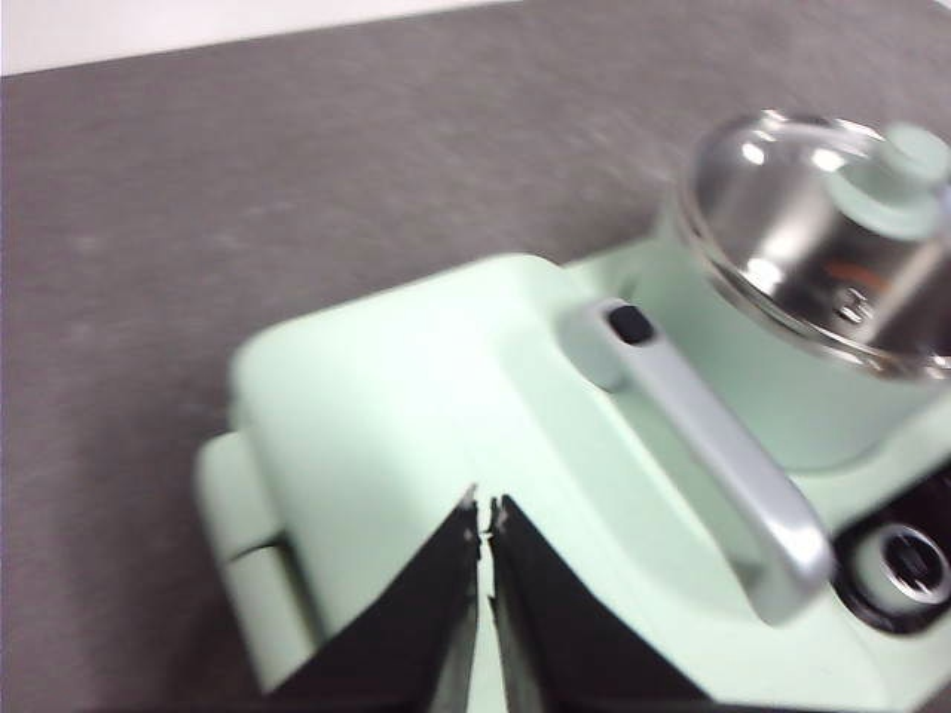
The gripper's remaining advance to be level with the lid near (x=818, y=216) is 18.6 centimeters.
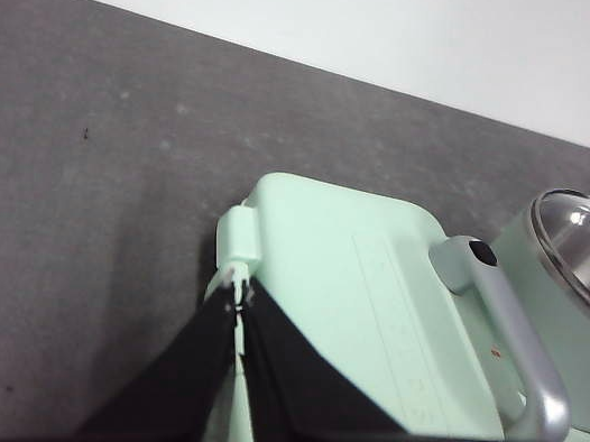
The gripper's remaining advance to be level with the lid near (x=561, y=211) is 26.1 centimeters.
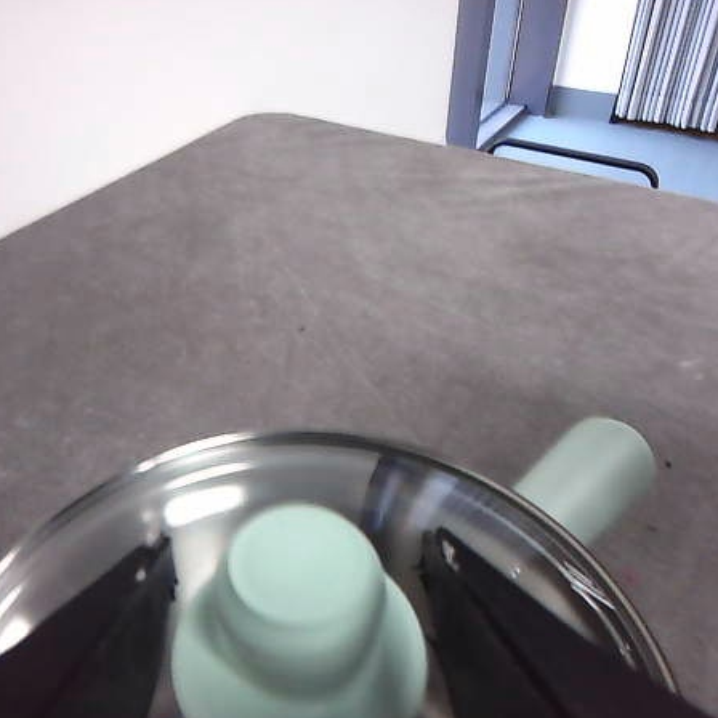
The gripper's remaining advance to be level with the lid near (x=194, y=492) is 6.6 centimeters.
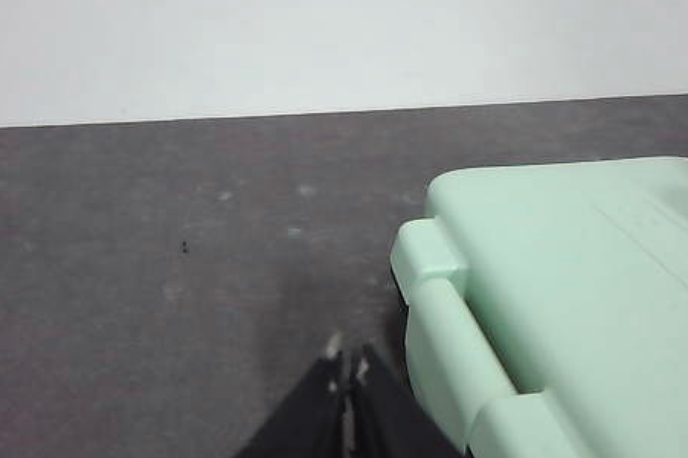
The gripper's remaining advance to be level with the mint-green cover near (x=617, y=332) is 9.0 centimeters.
